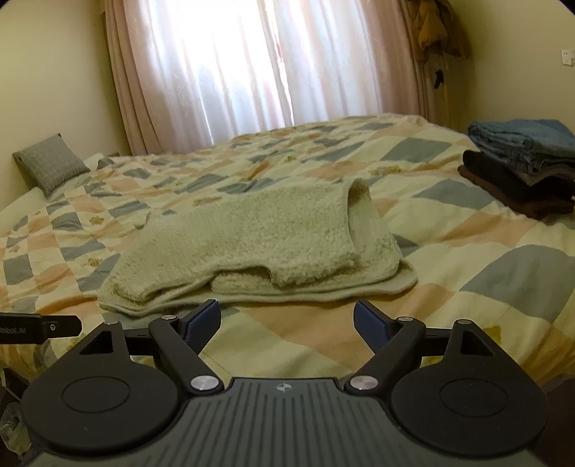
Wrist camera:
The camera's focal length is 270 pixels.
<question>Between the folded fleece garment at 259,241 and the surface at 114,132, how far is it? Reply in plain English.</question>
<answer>The vector from the surface at 114,132 to the folded fleece garment at 259,241 has a length of 2.35 m.</answer>
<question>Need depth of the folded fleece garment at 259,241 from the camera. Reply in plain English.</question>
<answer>From the lens, the folded fleece garment at 259,241 is about 0.37 m away.</answer>
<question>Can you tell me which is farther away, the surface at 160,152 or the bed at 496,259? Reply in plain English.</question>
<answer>Seen from the camera, of the surface at 160,152 and the bed at 496,259 the further one is the surface at 160,152.</answer>
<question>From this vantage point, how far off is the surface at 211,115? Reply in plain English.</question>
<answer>From where the picture was taken, the surface at 211,115 is about 1.96 m away.</answer>
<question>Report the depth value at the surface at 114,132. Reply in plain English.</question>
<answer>The camera sees the surface at 114,132 at a depth of 1.89 m.</answer>
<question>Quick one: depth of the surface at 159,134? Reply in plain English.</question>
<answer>The surface at 159,134 is at a depth of 2.04 m.</answer>
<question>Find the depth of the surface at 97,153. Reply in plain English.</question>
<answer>The distance from the camera to the surface at 97,153 is 1.71 m.</answer>
